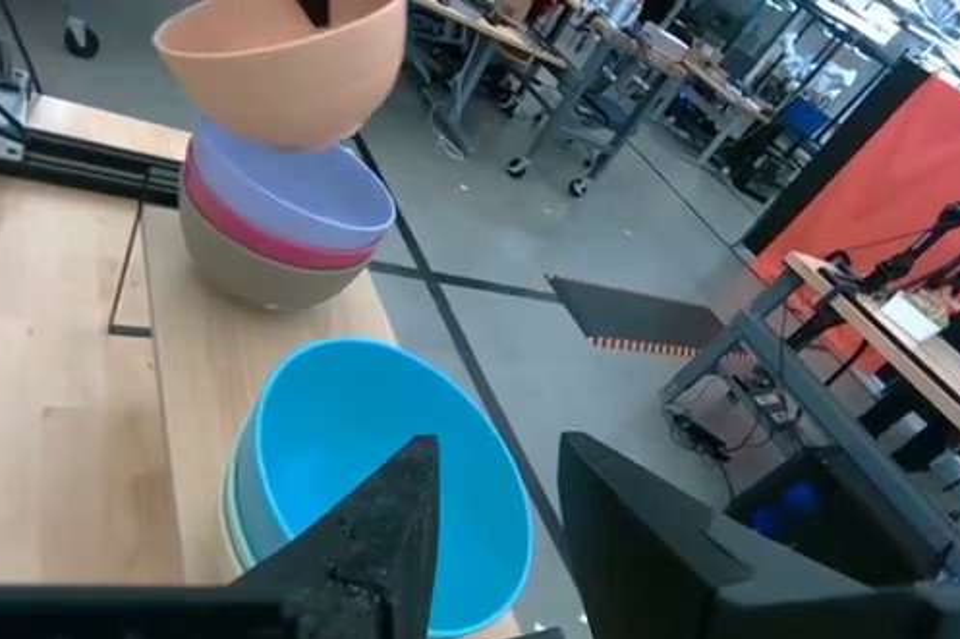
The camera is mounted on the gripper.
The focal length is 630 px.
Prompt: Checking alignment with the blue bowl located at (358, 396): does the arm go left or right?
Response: left

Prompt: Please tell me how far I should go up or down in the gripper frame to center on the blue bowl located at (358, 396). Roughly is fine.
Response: 0.08 meters down

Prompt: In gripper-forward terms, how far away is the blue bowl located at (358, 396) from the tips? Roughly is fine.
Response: 0.21 meters

